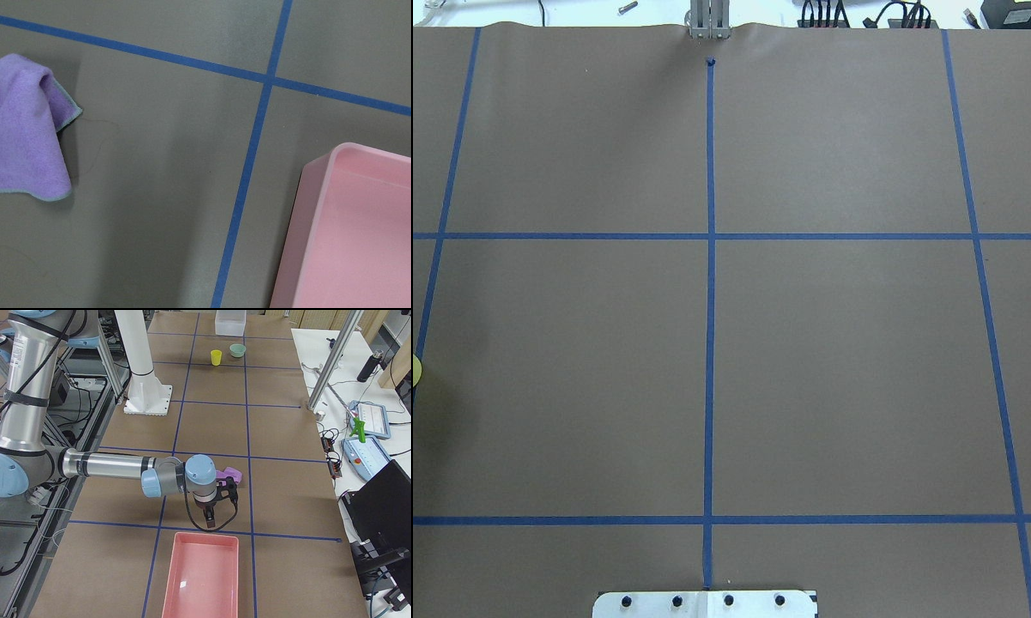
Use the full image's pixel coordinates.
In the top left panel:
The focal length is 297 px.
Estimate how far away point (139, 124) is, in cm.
33.7
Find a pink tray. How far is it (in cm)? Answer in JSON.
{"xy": [347, 238], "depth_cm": 31.7}
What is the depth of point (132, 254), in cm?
32.7
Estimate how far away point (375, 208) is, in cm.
31.9
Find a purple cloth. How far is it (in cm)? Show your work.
Position in the image: (29, 147)
Opposite edges: (41, 64), (41, 199)
Size in the image = 199 - 64 = 135 px
Physical size ~ 13.6 cm
Depth = focal length * physical size / size in the image = 297 * 13.6 / 135 = 29.9 cm
